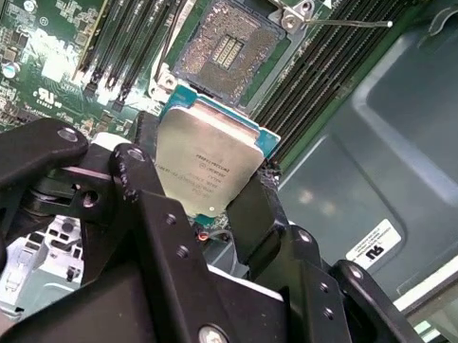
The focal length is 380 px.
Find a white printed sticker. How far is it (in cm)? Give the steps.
Position in the image: (383, 238)
Edges: (365, 237), (382, 255)
Size in the image = sqrt((382 - 365)^2 + (255 - 237)^2) = 25 px
Physical size ≈ 1.3 cm
Distance = focal length * physical size / size in the image = 380 * 1.3 / 25 = 19.8 cm
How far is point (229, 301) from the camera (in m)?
0.08
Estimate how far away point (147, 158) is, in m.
0.11
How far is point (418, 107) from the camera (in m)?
0.21
